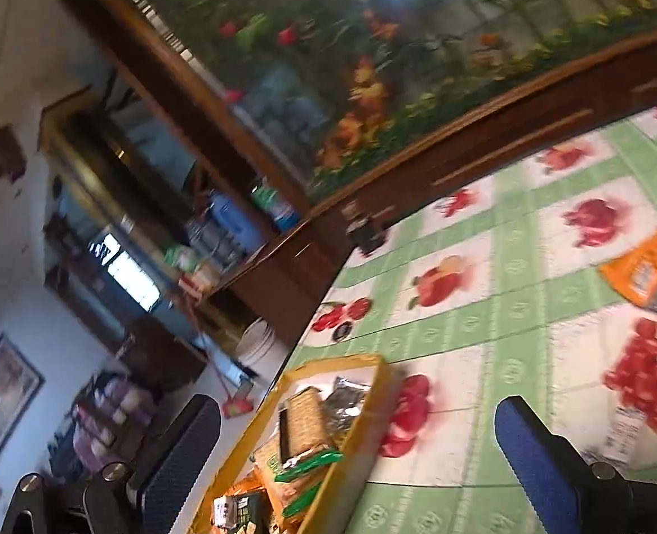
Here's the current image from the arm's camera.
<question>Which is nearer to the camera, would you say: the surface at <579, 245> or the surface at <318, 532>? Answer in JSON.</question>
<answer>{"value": "surface at <318, 532>"}</answer>
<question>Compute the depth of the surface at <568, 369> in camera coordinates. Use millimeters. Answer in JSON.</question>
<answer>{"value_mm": 201}</answer>
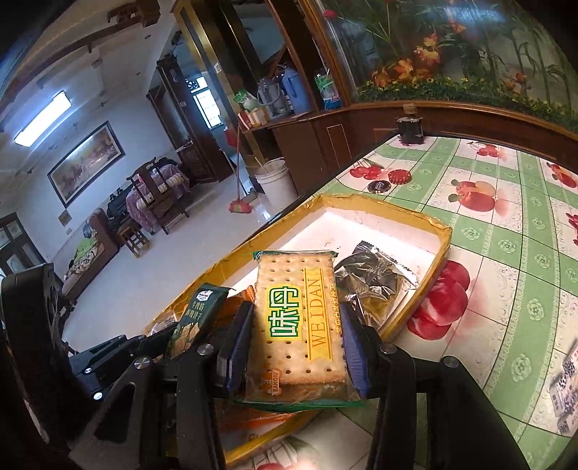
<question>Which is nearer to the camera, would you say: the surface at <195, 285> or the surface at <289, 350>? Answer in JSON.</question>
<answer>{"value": "surface at <289, 350>"}</answer>
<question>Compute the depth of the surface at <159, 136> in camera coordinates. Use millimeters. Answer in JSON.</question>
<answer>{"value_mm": 3673}</answer>
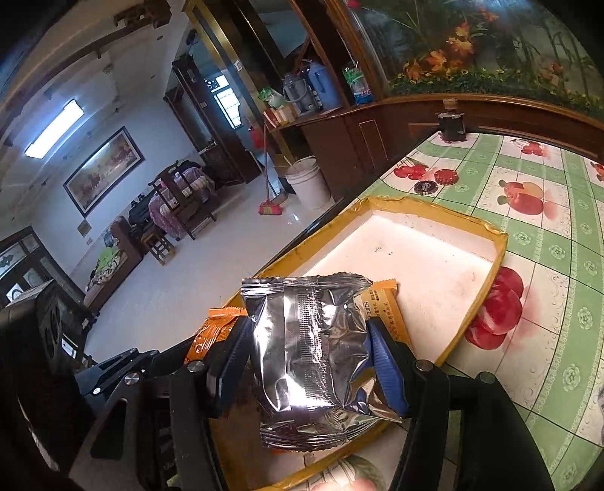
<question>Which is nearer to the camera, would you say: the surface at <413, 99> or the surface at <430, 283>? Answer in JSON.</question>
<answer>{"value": "surface at <430, 283>"}</answer>
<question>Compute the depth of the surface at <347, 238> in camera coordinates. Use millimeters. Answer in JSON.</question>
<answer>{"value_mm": 289}</answer>
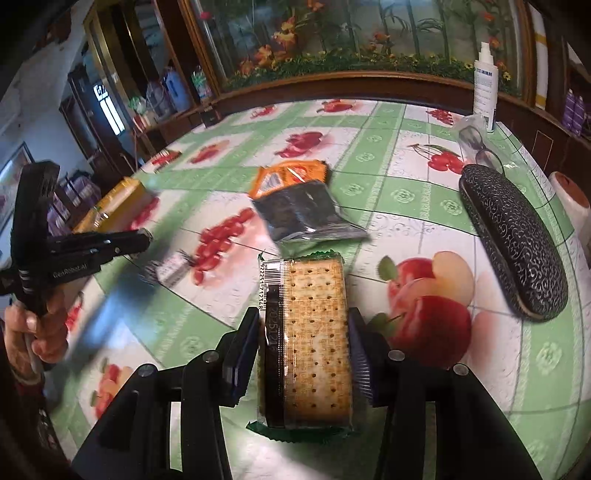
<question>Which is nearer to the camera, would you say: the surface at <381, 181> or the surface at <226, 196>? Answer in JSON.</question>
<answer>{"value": "surface at <381, 181>"}</answer>
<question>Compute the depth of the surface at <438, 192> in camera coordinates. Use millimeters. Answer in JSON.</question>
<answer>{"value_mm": 189}</answer>
